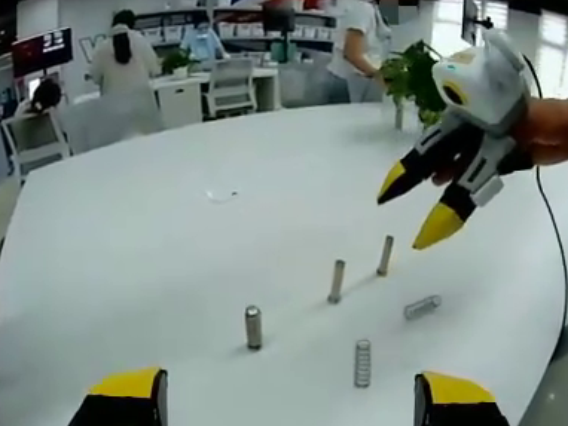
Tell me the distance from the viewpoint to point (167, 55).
~3.21m
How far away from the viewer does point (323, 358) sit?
~0.29m
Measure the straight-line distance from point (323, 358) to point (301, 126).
~0.88m
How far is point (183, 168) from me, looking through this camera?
~0.73m
